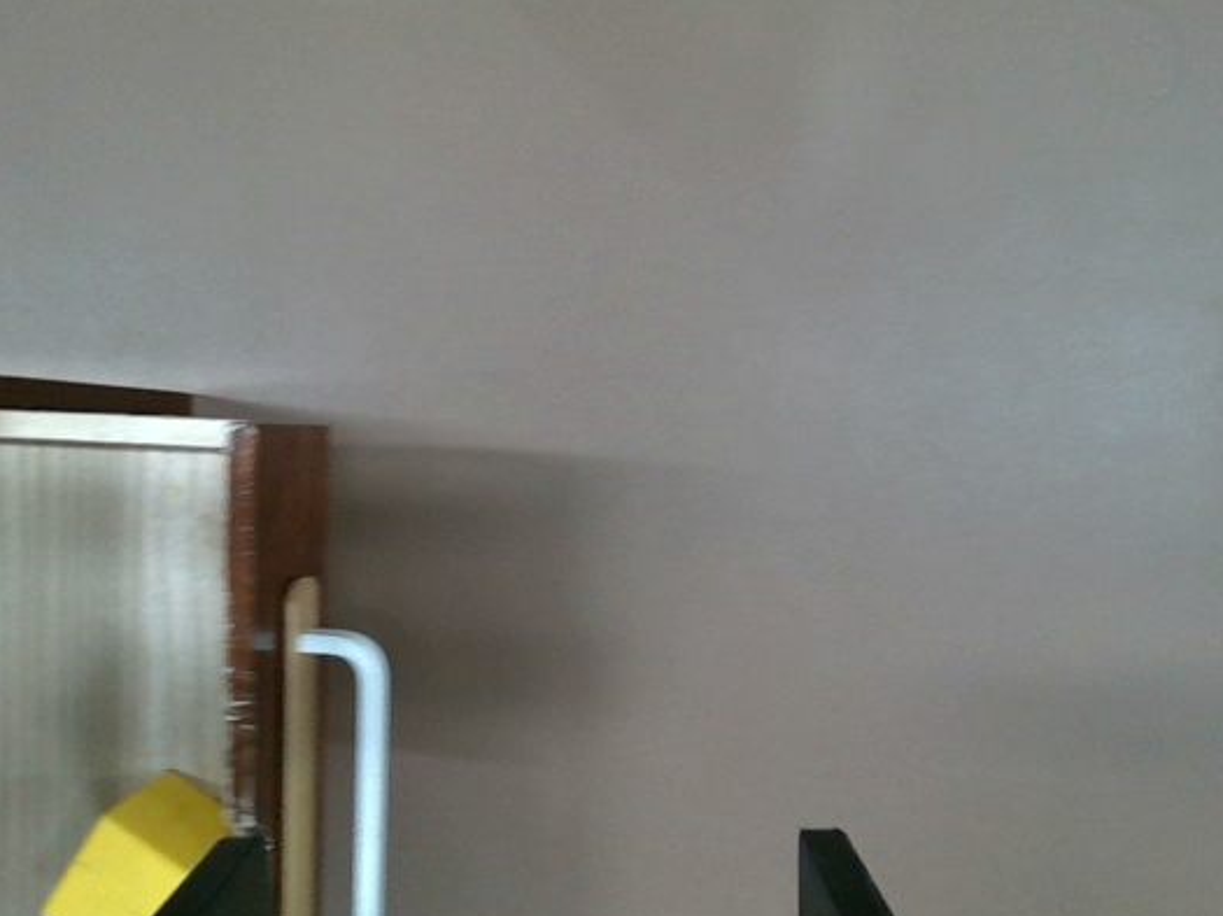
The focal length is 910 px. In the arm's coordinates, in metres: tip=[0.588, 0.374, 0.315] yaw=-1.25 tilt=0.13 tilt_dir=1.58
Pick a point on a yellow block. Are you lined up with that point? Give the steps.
Yellow block: at (157, 833)
Where the gripper would land: (645, 589)
Gap right in the picture ≈ -0.175 m
Gap up in the picture ≈ -0.071 m
Picture right, in the arm's axes = (cos(yaw), sin(yaw)) = (cos(-1.25), sin(-1.25)) = (0.315, -0.949)
Picture up, in the arm's axes = (-sin(yaw), cos(yaw)) = (0.949, 0.315)
Move = gap right * picture right + gap up * picture up = -0.175 * (0.315, -0.949) + (-0.071) * (0.949, 0.315) = (-0.123, 0.144) m
Target = tip + move = (0.588, 0.374) + (-0.123, 0.144) = (0.465, 0.518) m
Distance to move = sqrt((-0.123)^2 + 0.144^2) = 0.189 m
Lined up (within 0.02 m)? 0.189 >= 0.02, so no
